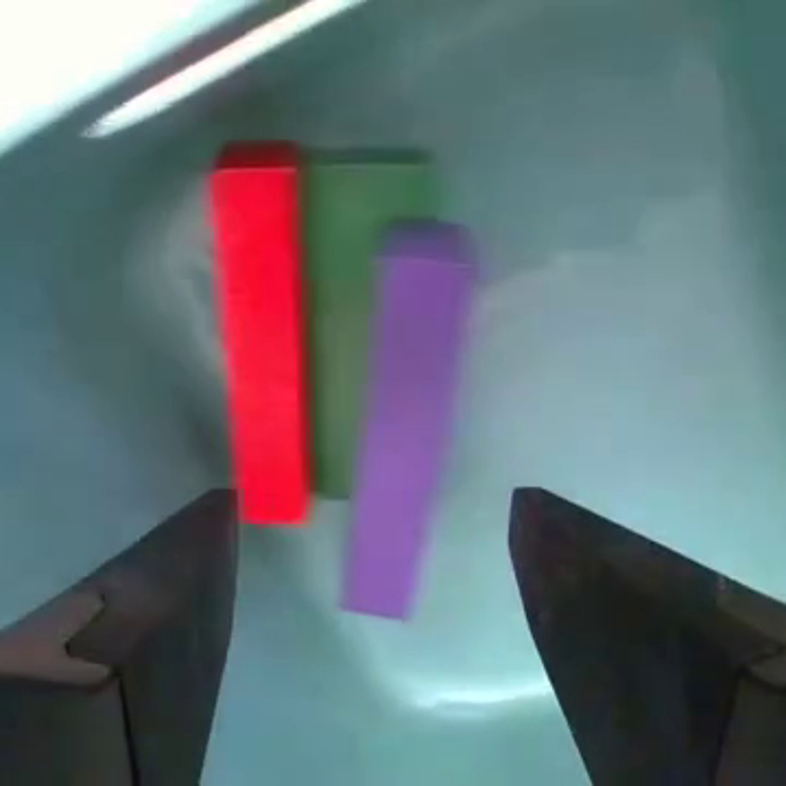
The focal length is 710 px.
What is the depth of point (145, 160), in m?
0.13
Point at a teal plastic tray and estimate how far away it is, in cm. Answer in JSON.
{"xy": [697, 151], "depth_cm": 13.0}
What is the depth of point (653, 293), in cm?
14.6
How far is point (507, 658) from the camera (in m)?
0.21
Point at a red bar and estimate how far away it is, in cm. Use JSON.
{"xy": [256, 186], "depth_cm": 12.0}
